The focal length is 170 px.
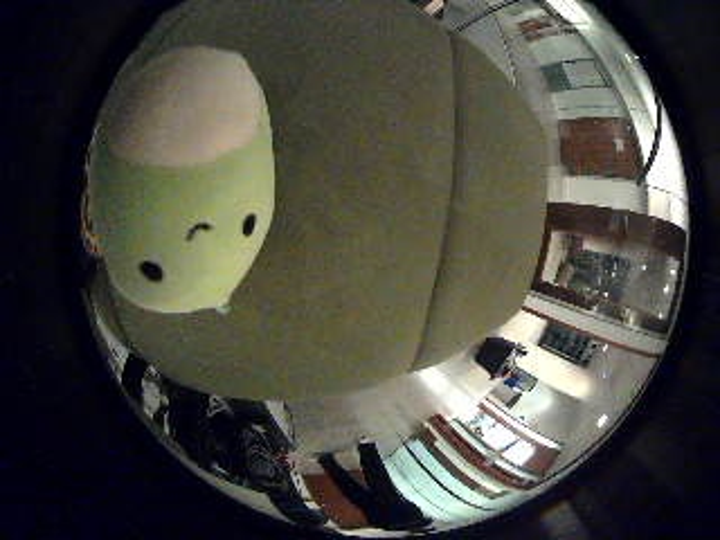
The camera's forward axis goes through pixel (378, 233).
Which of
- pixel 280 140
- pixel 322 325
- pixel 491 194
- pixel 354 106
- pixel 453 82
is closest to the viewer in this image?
pixel 280 140

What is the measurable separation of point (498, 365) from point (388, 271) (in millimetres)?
1814

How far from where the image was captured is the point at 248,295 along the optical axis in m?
0.128

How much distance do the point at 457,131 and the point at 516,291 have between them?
1.636 ft

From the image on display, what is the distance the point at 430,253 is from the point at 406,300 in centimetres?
7.0

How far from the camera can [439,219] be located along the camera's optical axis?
0.700ft

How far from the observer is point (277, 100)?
0.112 meters

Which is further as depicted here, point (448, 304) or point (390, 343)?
point (448, 304)

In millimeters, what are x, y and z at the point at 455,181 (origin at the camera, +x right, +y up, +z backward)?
(102, 67, -216)

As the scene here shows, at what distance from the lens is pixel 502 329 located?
57.64 inches

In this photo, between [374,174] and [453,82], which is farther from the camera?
[453,82]

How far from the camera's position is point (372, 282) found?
0.184 m

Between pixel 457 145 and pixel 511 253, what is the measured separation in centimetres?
29.9

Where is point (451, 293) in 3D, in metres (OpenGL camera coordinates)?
(0.112, -0.104, -0.251)

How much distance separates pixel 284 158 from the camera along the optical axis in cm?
12.7

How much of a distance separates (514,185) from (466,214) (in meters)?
0.189

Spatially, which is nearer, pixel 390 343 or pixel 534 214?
pixel 390 343

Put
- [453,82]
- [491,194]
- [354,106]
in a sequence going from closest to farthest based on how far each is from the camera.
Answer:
[354,106], [453,82], [491,194]

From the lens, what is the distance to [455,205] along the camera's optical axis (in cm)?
22.2

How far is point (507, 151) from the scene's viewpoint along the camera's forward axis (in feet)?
0.906

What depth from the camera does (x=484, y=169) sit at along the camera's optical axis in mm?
244

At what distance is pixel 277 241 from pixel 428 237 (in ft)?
0.555

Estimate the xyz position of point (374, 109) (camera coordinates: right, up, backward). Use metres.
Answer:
(-0.007, 0.127, -0.153)
